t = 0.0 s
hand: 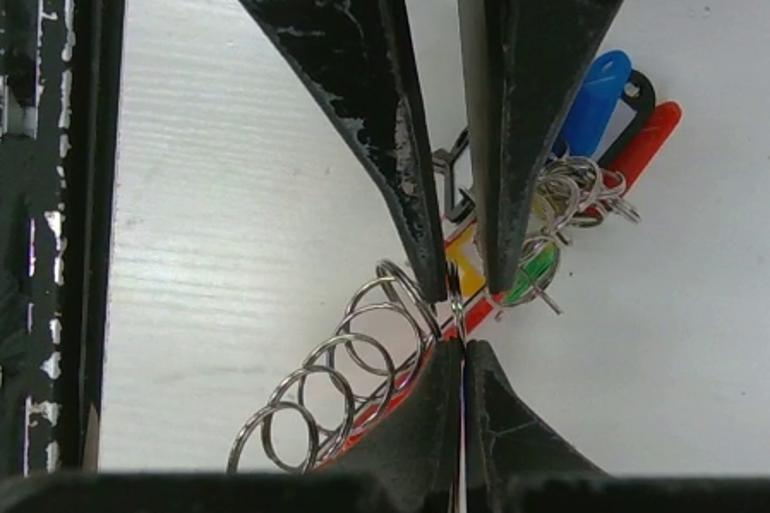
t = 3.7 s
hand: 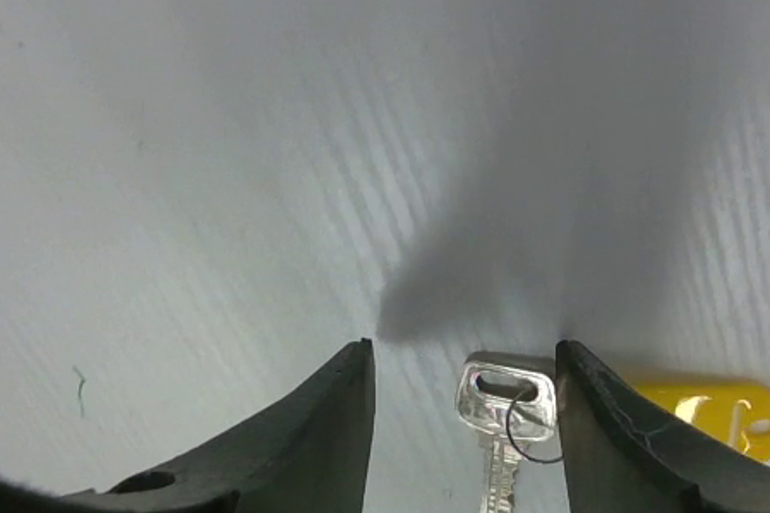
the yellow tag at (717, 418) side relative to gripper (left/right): right
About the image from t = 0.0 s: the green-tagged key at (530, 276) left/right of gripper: right
